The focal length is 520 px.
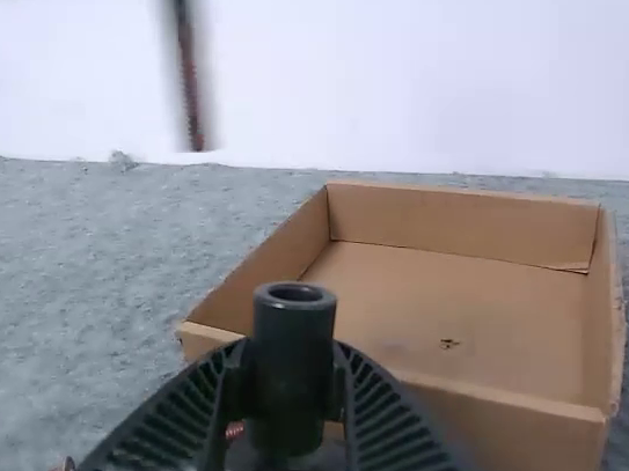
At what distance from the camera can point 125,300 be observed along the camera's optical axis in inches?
12.01

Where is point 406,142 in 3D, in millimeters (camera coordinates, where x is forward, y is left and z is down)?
(419, -73, -74)

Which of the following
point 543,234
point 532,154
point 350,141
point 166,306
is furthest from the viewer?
point 350,141

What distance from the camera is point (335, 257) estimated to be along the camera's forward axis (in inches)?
12.10

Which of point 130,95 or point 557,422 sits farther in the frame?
point 130,95

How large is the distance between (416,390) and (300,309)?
0.239ft

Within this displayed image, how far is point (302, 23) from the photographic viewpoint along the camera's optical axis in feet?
1.33

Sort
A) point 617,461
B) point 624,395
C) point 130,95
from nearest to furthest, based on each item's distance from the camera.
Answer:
1. point 617,461
2. point 624,395
3. point 130,95

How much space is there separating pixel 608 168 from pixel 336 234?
8.22 inches

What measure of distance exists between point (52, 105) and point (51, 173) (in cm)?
6.8

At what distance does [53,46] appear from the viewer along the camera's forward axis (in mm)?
500

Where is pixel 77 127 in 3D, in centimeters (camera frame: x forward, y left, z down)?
(53.8, 24.1, -10.9)

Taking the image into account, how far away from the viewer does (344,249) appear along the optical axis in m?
0.32

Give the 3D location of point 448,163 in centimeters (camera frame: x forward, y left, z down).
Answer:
(41.4, -10.6, -5.7)

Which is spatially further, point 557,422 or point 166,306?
point 166,306

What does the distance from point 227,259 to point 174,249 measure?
0.05 m

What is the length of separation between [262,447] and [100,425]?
134 mm

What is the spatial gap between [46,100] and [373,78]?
34.2 cm

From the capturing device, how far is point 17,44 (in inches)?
20.24

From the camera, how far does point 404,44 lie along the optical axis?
1.261 ft

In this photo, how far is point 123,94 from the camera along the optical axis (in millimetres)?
497

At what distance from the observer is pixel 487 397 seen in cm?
15.3

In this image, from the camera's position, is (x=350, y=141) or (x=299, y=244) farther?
(x=350, y=141)
